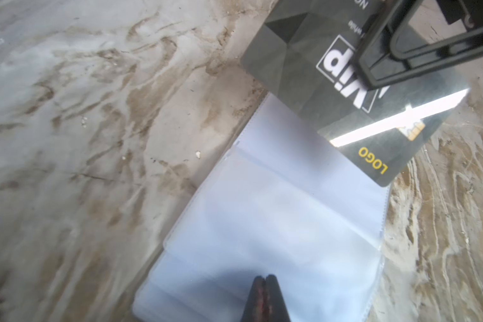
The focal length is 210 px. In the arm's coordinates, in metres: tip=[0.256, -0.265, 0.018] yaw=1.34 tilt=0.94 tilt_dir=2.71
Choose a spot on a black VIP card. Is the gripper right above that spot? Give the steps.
Black VIP card: pixel (377, 124)
Going straight down, the gripper lands at: (259, 286)
Offset right in the picture: about 0.047 m
Offset up in the picture: about 0.067 m
Picture right, in the arm's axes = (cos(yaw), sin(yaw)) = (cos(1.34), sin(1.34)) = (0.229, 0.973)
Picture up, in the arm's axes = (-sin(yaw), cos(yaw)) = (-0.973, 0.229)
Move = offset right * picture right + offset up * picture up = 0.047 * (0.229, 0.973) + 0.067 * (-0.973, 0.229) = (-0.054, 0.061) m
Target = tip + move = (0.256, -0.265) + (-0.054, 0.061) = (0.202, -0.204) m
Length of the move = sqrt((-0.054)^2 + 0.061^2) = 0.081 m
Lined up (within 0.02 m)? 0.081 >= 0.02, so no
